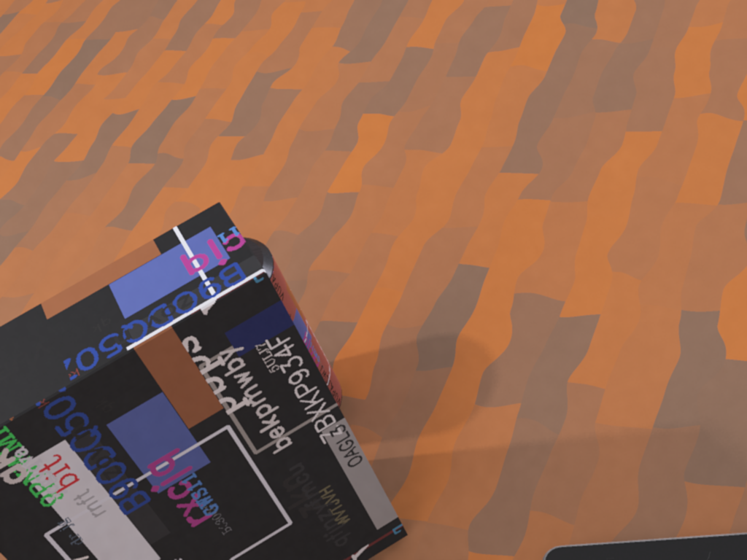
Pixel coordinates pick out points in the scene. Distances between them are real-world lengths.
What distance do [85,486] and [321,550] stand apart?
0.144 m

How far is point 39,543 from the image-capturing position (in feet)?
1.803

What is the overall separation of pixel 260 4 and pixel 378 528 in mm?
620

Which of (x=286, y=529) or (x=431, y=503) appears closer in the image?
(x=286, y=529)

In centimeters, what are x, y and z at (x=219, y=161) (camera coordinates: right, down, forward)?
(-12.1, -9.3, 96.2)

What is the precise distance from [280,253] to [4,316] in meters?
0.221

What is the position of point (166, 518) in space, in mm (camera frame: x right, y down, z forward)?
(-97, 112, 575)

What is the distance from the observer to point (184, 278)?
0.535 meters

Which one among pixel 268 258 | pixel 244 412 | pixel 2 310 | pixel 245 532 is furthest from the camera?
pixel 2 310

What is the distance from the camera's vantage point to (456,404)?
71.1 centimetres

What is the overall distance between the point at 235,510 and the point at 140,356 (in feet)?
0.371

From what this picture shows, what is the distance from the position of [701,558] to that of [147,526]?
0.865 ft

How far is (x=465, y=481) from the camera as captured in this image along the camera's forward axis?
2.199ft

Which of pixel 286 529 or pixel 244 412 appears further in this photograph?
pixel 286 529

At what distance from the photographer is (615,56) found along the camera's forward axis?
894 mm

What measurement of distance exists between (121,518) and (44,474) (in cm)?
4.9

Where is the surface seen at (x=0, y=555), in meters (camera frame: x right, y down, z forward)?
(-0.227, 0.168, 0.742)

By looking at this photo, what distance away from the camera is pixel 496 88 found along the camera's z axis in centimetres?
91.3

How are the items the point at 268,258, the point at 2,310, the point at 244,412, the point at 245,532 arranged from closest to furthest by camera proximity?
the point at 244,412 < the point at 245,532 < the point at 268,258 < the point at 2,310

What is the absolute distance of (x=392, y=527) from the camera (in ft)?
2.125

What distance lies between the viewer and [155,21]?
116.1 centimetres

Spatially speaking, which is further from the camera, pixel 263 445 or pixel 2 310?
pixel 2 310

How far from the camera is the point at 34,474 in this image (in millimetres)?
527
